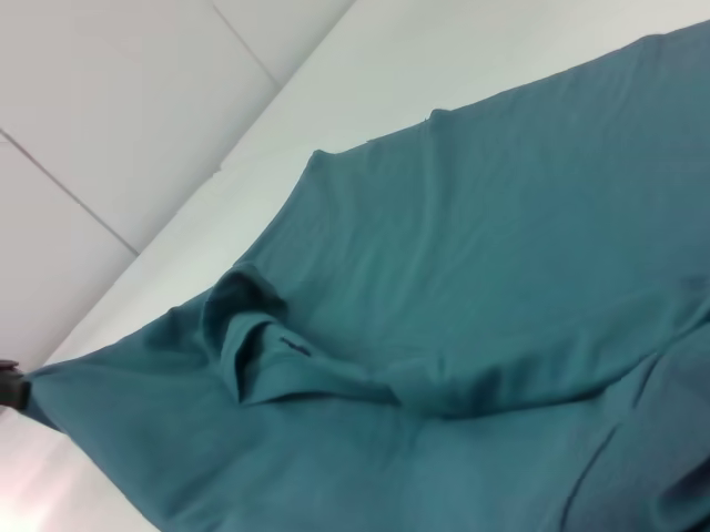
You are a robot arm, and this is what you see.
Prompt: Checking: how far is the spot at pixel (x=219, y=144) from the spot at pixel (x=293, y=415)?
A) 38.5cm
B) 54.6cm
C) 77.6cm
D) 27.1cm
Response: C

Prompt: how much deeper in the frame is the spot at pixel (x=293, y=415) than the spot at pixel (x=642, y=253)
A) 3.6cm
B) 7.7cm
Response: B

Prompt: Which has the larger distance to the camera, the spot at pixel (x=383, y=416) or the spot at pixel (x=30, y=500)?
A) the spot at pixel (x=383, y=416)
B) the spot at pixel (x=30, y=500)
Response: B

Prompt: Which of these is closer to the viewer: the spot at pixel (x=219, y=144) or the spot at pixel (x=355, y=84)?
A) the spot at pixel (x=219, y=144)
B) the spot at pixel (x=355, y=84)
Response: B

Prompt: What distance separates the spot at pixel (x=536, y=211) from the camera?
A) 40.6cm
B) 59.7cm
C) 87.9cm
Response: A

